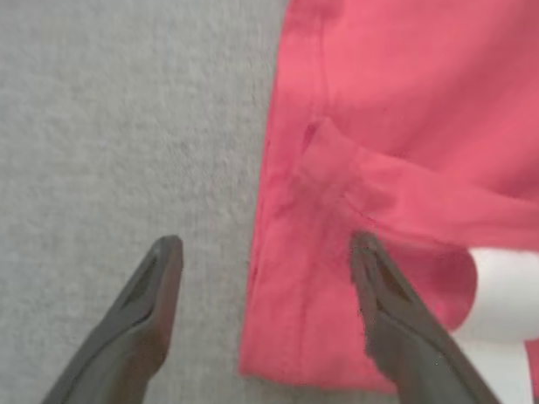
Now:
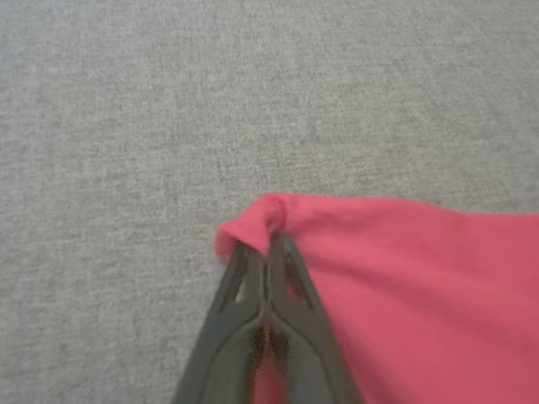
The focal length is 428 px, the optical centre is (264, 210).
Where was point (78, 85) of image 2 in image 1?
out of view
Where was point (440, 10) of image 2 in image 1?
out of view
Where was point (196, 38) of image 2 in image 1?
out of view
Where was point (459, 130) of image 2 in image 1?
out of view
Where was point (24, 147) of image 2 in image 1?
out of view
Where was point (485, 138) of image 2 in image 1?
out of view
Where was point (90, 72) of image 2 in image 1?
out of view
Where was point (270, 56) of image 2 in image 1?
out of view
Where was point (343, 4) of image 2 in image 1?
out of view
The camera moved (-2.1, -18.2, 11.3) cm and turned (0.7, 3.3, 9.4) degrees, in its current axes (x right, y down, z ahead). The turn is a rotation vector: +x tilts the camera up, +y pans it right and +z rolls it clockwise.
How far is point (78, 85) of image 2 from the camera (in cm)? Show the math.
In image 1: out of view, so can't triangulate
Depth by eye: about 13.2 cm
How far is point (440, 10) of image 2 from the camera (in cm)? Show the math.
In image 1: out of view, so can't triangulate
Depth by eye: about 16.4 cm
